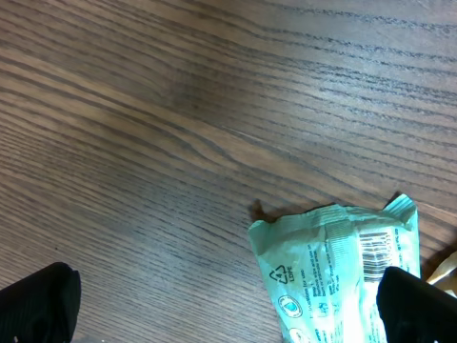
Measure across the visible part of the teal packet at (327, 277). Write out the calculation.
Actual size ≈ 7.4 cm
Edge pixels: (266, 287), (419, 264)
Size in pixels = √((419 - 266)² + (287 - 264)²) = 155 px
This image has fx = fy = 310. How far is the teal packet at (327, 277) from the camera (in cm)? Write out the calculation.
Distance from the camera = focal length · actual size / size in pixels = 310 · 7.4 / 155 = 14.8 cm
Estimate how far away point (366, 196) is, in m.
0.157
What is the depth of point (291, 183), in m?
0.160
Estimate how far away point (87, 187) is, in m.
0.175
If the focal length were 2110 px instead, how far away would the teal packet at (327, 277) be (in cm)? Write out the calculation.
Distance from the camera = focal length · actual size / size in pixels = 2110 · 7.4 / 155 = 100.7 cm
